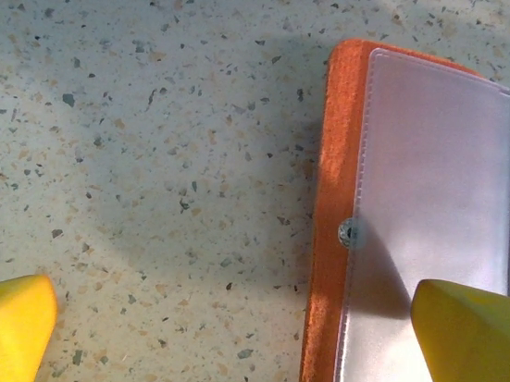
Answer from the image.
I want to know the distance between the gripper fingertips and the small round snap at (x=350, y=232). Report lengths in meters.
roughly 0.034 meters
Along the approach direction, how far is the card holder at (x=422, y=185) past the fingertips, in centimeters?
roughly 1.6 centimeters
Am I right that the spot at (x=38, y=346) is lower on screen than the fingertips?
yes
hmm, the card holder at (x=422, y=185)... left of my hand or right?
right
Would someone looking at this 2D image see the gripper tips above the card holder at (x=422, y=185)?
no
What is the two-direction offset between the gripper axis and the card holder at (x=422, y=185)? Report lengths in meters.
right by 0.050 meters, up by 0.025 meters
